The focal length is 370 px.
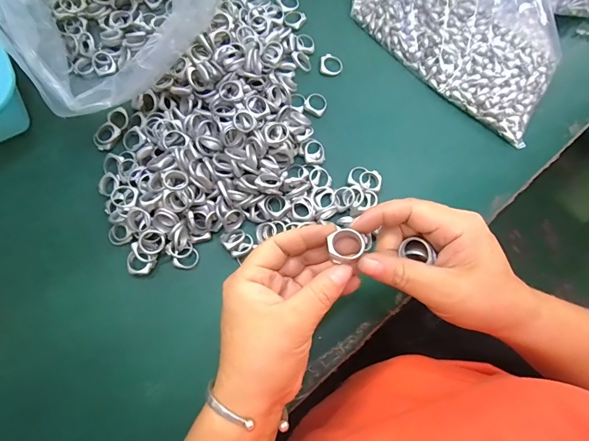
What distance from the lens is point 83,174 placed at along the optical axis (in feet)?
1.130

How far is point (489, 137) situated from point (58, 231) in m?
0.416

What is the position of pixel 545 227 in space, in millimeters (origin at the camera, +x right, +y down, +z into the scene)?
(706, 20, 1040)

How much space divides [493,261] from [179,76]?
0.301 meters

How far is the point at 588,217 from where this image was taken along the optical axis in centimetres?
104.0

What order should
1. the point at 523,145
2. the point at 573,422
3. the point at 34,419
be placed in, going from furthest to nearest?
the point at 523,145 > the point at 34,419 > the point at 573,422

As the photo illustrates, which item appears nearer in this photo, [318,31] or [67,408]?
[67,408]

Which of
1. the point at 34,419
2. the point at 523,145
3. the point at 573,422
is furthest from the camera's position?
the point at 523,145

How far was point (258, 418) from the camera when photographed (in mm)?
217

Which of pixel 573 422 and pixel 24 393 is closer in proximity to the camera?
pixel 573 422

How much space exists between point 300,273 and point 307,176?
11.2cm

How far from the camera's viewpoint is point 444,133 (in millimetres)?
368

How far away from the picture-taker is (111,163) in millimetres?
349

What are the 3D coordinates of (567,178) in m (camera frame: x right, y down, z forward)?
(0.785, -0.122, 1.060)

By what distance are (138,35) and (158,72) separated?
2.56 inches

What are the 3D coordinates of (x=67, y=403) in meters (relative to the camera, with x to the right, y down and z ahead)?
(-0.186, 0.150, 0.302)

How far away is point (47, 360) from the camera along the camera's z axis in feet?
1.018

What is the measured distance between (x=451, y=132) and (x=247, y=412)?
1.021 ft

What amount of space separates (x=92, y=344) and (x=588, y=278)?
117.1 centimetres

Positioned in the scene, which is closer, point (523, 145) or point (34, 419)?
point (34, 419)

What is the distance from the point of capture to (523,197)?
105.1cm

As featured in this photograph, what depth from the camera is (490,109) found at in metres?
0.359

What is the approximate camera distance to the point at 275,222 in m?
0.329
